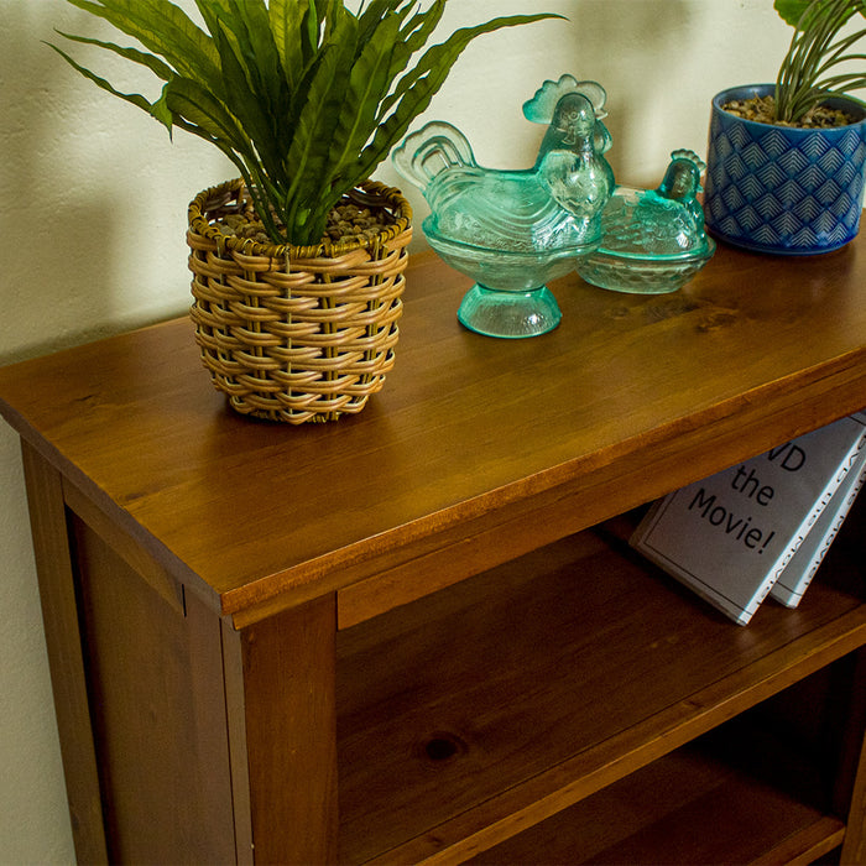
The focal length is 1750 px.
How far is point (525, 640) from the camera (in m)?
1.554
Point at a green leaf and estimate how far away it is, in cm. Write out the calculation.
Location: (317, 130)
Edges: (297, 241), (347, 21)
Apparent size = sqrt((347 - 297)**2 + (241 - 21)**2) = 226 px
Real size ~ 15.1 cm
Depth = focal length * real size / apparent size = 1750 * 15.1 / 226 = 116.9 cm
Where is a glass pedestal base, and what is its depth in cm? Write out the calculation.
Location: (509, 312)
Edges: (458, 311), (561, 313)
Apparent size = sqrt((561 - 458)**2 + (313 - 311)**2) = 103 px
Real size ~ 8.2 cm
Depth = focal length * real size / apparent size = 1750 * 8.2 / 103 = 139.3 cm
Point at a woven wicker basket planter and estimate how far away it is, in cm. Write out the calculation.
Location: (296, 309)
Edges: (194, 300), (397, 319)
Apparent size = sqrt((397 - 194)**2 + (319 - 300)**2) = 204 px
Real size ~ 14.2 cm
Depth = focal length * real size / apparent size = 1750 * 14.2 / 204 = 121.8 cm
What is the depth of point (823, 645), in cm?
154.9
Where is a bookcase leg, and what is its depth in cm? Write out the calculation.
Location: (66, 653)
Edges: (25, 442), (92, 861)
Apparent size = sqrt((92 - 25)**2 + (861 - 442)**2) = 424 px
Real size ~ 34.9 cm
Depth = focal length * real size / apparent size = 1750 * 34.9 / 424 = 144.0 cm
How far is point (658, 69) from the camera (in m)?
1.694
